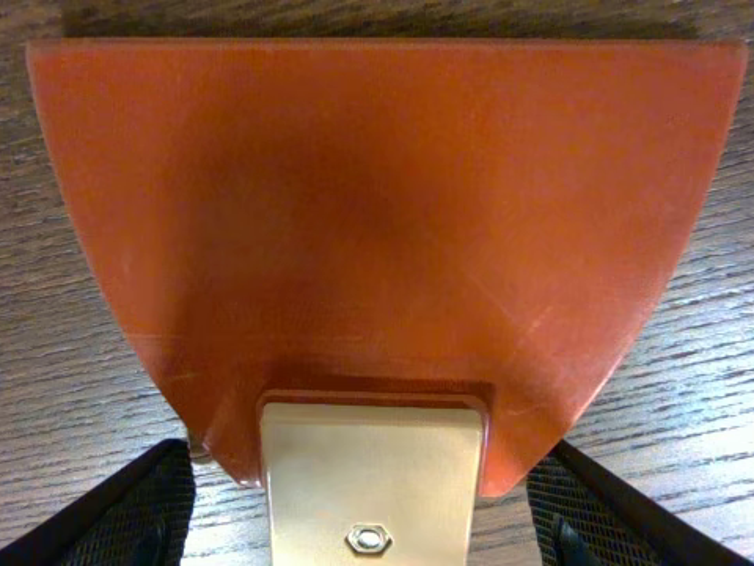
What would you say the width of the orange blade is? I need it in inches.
2.1 inches
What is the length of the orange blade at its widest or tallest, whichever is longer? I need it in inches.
3.4 inches
